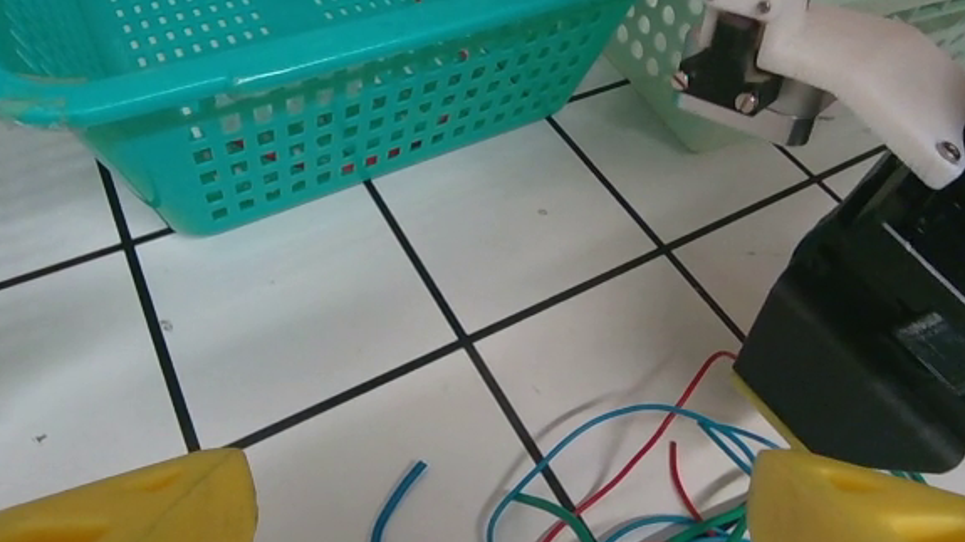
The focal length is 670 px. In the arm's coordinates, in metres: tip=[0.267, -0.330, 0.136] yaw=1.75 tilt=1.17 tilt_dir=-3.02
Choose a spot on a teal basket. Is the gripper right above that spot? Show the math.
Teal basket: pixel (190, 0)
Going straight down, the gripper lands: below the picture
Error right in the picture ≈ -0.154 m
Error up in the picture ≈ 0.299 m
Picture right, in the arm's axes = (cos(yaw), sin(yaw)) = (cos(1.75), sin(1.75)) = (-0.178, 0.984)
Picture up, in the arm's axes = (-sin(yaw), cos(yaw)) = (-0.984, -0.178)
Move = error right × picture right + error up × picture up = -0.154 × (-0.178, 0.984) + 0.299 × (-0.984, -0.178) = (-0.267, -0.205) m
New position = tip + move = (0.267, -0.330) + (-0.267, -0.205) = (0.000, -0.535) m
Length of the move = √((-0.267)² + (-0.205)²) = 0.337 m
Lined up (within 0.02 m)? 0.337 ≥ 0.02, so no
